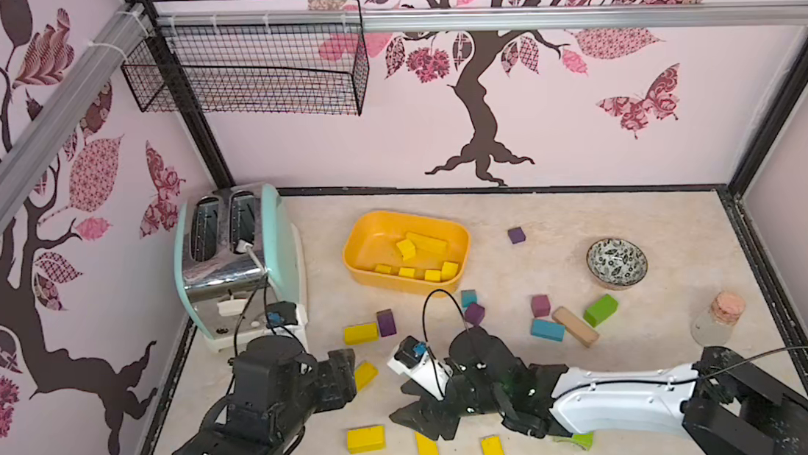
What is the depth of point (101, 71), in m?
0.786
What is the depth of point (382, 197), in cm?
123.2
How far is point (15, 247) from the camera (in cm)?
67.1
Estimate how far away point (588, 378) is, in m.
0.611
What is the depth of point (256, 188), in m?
0.984
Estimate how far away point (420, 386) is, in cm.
72.6
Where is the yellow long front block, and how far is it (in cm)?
(492, 445), 85.9 cm
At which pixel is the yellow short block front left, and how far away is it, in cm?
(366, 439), 85.5 cm
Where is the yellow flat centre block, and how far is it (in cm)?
(426, 247), 111.6 cm
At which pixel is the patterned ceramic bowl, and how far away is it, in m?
(613, 262), 1.089 m
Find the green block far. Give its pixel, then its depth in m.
(604, 309), 1.026 m
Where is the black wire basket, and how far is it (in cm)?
(245, 71), 123.6 cm
